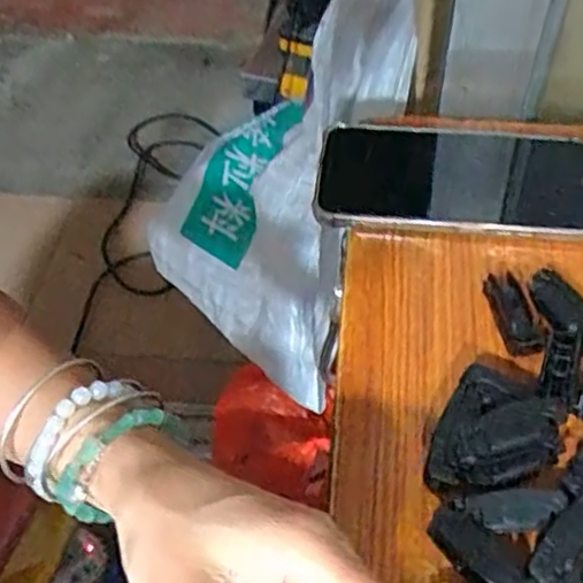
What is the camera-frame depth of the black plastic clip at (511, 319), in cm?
38.8
